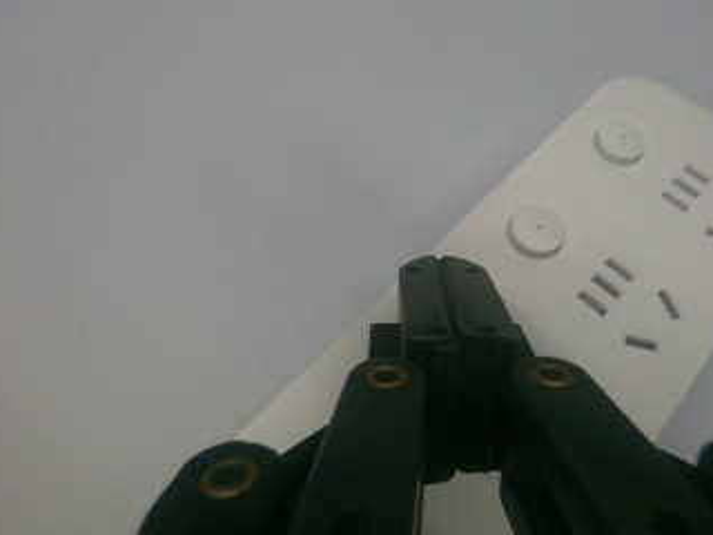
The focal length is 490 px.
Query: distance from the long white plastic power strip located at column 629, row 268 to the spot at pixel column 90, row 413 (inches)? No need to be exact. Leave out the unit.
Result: 6
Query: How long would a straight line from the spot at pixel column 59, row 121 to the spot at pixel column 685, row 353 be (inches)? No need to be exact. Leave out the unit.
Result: 8
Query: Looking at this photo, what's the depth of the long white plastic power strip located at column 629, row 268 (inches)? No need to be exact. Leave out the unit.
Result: 5
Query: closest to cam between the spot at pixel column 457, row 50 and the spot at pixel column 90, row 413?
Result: spot at pixel column 90, row 413
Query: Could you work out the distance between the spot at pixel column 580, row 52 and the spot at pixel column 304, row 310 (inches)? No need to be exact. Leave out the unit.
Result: 6
